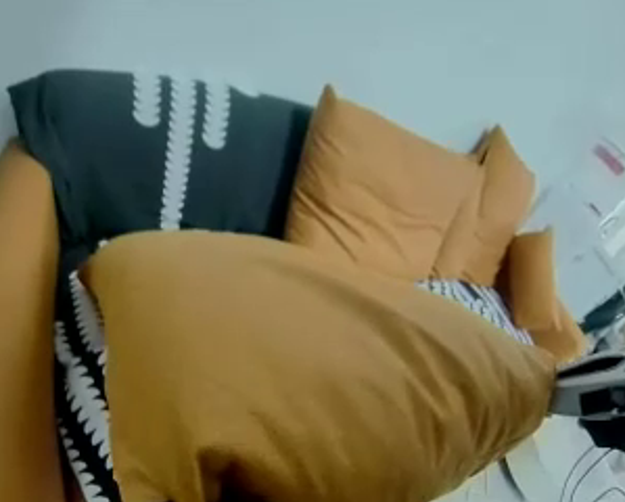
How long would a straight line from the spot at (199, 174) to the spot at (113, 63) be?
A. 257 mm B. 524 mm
A. 257 mm
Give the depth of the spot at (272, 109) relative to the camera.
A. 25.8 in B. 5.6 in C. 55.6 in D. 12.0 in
A. 25.8 in
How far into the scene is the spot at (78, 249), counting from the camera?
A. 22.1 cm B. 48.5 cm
B. 48.5 cm
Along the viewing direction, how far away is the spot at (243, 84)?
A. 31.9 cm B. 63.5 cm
B. 63.5 cm
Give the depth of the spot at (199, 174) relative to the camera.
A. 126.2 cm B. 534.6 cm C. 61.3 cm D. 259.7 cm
C. 61.3 cm
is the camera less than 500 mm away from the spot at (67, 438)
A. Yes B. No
A. Yes
